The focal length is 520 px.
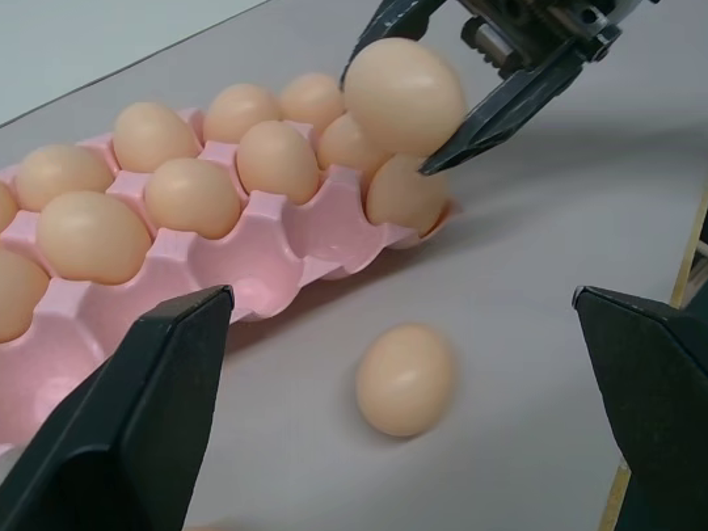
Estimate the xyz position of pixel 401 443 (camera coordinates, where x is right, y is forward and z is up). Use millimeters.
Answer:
(19, 206, -72)

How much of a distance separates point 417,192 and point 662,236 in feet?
0.538

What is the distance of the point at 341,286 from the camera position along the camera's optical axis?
25.4 cm

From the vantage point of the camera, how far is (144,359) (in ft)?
0.226

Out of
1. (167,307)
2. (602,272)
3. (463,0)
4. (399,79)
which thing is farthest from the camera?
(602,272)

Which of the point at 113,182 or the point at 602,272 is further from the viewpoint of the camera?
the point at 602,272

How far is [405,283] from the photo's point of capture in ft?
0.848

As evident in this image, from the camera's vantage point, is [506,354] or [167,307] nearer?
[167,307]

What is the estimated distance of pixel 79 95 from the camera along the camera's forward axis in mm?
332

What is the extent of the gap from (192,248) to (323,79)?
0.450 ft

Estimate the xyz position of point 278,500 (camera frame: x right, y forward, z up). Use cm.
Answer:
(-2.8, 18.8, -8.7)

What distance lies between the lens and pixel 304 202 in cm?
25.2

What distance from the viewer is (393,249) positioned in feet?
0.895

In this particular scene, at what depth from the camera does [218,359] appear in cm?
9.4

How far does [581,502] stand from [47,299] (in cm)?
22.1

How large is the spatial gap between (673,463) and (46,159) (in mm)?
249

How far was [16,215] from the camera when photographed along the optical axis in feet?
0.724

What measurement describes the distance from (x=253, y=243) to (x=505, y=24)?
144 millimetres

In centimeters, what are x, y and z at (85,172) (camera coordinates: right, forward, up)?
(-12.0, 23.1, 4.2)

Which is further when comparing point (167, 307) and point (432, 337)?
point (432, 337)

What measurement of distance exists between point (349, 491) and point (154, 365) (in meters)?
0.146

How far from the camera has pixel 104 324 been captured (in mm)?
202

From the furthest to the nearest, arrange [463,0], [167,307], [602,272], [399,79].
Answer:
[602,272] → [463,0] → [399,79] → [167,307]
